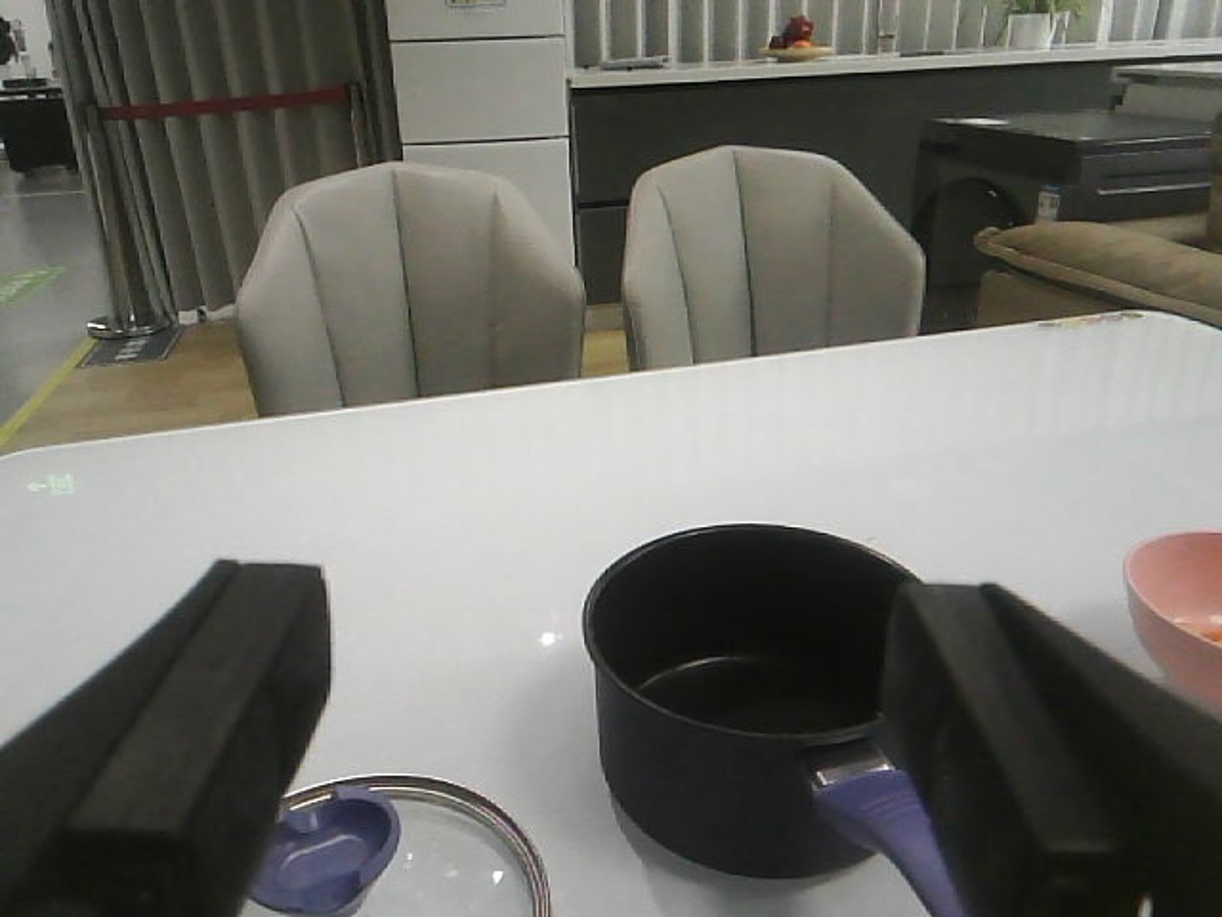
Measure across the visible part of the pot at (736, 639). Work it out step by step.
Actual size ≈ 17.0 cm
Edges: (739, 526), (785, 875)
Apparent size = sqrt((785 - 739)^2 + (875 - 526)^2) = 352 px
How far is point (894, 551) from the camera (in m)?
0.649
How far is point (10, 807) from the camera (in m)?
0.074
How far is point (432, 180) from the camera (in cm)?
131.9
